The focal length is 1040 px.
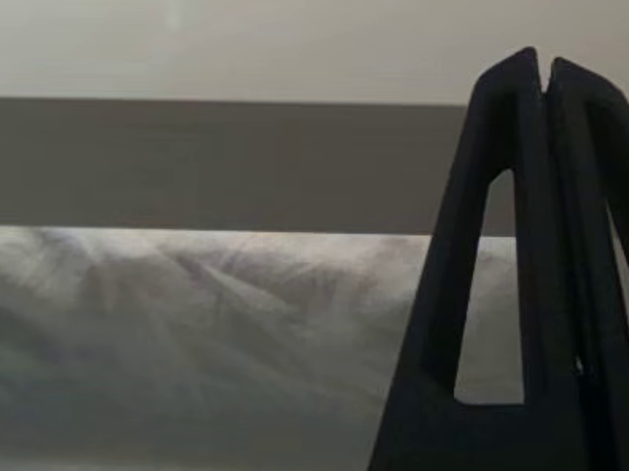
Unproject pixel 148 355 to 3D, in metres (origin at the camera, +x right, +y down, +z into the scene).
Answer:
(-0.121, 0.089, 0.817)

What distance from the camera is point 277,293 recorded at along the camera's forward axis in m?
0.763

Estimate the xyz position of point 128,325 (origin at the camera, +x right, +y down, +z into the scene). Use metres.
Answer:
(-0.135, 0.065, 0.806)

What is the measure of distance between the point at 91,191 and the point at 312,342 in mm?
333

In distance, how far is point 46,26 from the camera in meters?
0.447

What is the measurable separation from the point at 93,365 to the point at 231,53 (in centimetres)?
46.4

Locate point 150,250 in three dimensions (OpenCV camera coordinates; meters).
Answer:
(-0.114, 0.009, 0.764)

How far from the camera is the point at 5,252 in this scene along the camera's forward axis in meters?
0.801

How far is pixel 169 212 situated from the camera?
0.479m

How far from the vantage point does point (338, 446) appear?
2.717 ft

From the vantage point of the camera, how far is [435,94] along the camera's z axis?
0.401 meters

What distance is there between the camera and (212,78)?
0.419 metres

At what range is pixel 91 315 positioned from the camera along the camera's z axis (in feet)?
2.649

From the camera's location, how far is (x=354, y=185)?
444 mm
